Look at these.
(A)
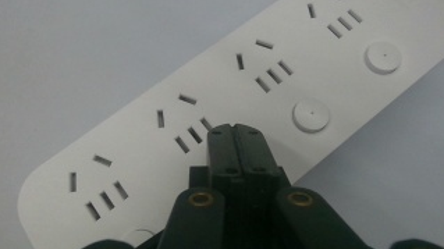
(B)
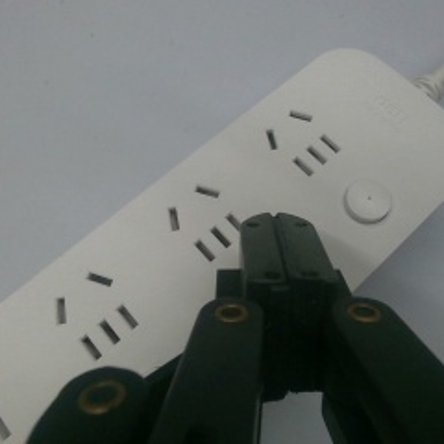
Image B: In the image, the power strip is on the right.
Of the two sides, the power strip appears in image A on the right.
